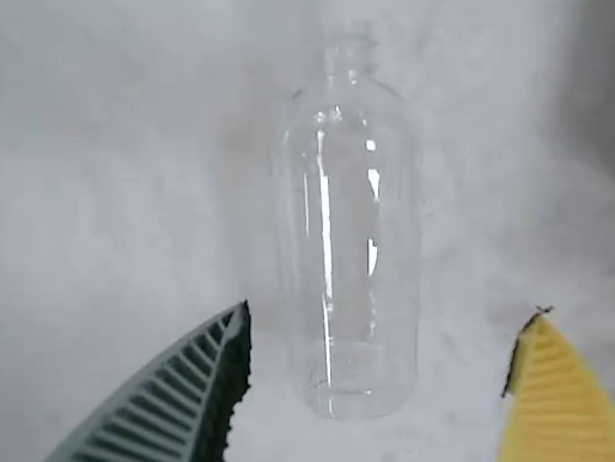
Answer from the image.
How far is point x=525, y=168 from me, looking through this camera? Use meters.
Approximately 0.173 m.
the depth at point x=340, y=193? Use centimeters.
Approximately 17.6 cm.
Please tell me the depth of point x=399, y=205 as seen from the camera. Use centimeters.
Approximately 17.8 cm.
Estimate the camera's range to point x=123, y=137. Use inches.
Approximately 6.6 in.
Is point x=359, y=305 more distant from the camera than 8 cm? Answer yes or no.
Yes.
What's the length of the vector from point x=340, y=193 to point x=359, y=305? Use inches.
Approximately 1.7 in.
